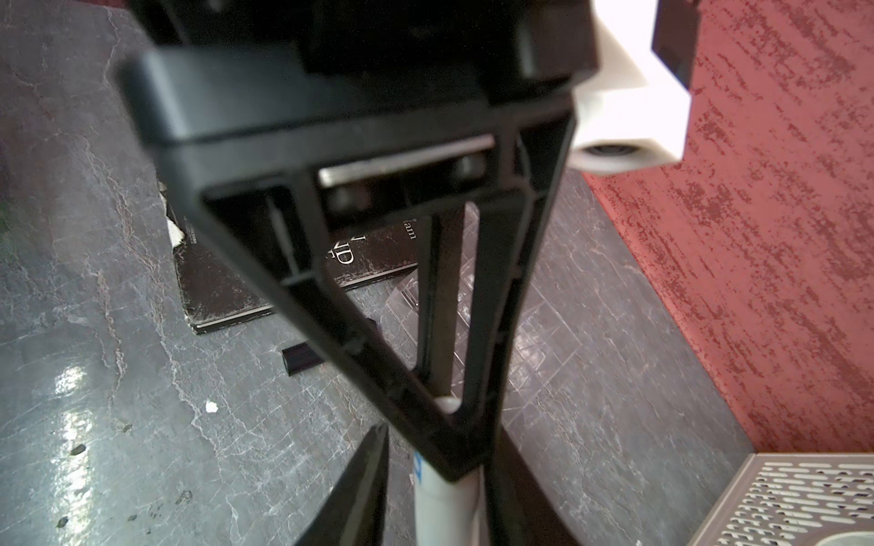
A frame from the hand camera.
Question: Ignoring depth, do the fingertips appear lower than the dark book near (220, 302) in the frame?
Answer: yes

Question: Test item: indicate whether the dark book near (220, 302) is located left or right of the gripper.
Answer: left

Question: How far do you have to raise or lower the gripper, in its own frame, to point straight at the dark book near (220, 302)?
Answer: down 1.3 in

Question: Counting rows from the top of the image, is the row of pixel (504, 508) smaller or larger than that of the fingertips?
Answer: larger

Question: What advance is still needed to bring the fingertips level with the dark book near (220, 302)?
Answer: roughly 5.0 in

